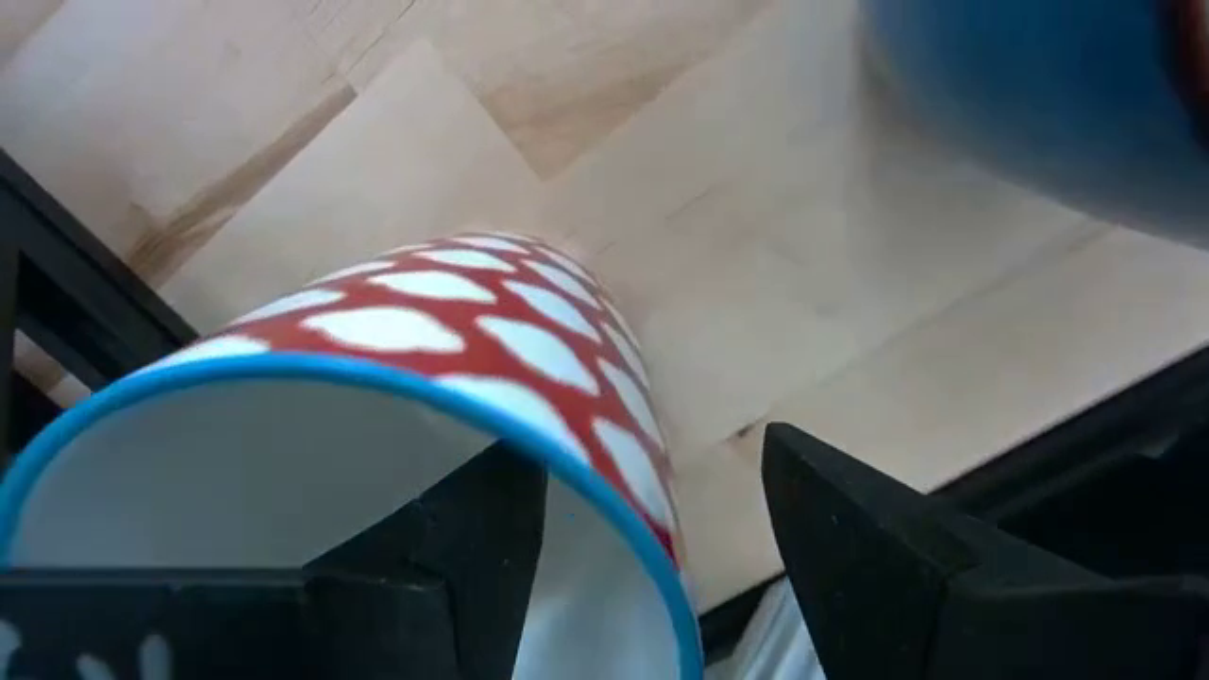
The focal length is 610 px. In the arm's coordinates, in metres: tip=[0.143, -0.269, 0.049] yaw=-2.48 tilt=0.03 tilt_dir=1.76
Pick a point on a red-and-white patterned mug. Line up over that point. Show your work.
Red-and-white patterned mug: at (450, 348)
Going straight down, the gripper lands at: (650, 332)
Gap right in the picture ≈ -0.027 m
Gap up in the picture ≈ 0.034 m, ignoring height (the point only appears below the landing spot because of the viewpoint)
Picture right, in the arm's axes = (cos(yaw), sin(yaw)) = (cos(-2.48), sin(-2.48)) = (-0.789, -0.614)
Picture up, in the arm's axes = (-sin(yaw), cos(yaw)) = (0.614, -0.789)
Move = gap right · picture right + gap up · picture up = -0.027 · (-0.789, -0.614) + 0.034 · (0.614, -0.789) = (0.042, -0.010) m
New position = tip + move = (0.143, -0.269) + (0.042, -0.010) = (0.185, -0.279) m
Length of the move = √(0.042² + (-0.010)²) = 0.043 m
Lined up to begin with (within 0.02 m)? 0.043 ≥ 0.02, so no
